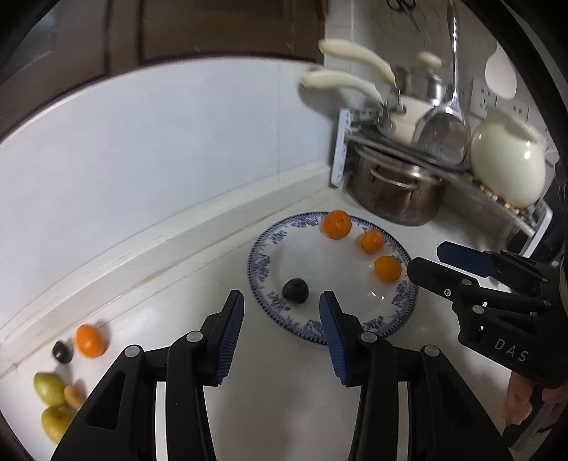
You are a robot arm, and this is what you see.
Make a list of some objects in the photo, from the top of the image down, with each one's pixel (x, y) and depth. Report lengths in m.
cream-handled pan: [326, 79], 0.236 m
stainless steel pot: [420, 84], 0.220 m
metal spatula: [444, 132], 0.222 m
stainless steel pot: [396, 190], 0.302 m
orange fruit: [337, 224], 0.288 m
orange fruit: [372, 241], 0.273 m
blue and white plate: [298, 245], 0.292 m
dark purple fruit: [296, 290], 0.217 m

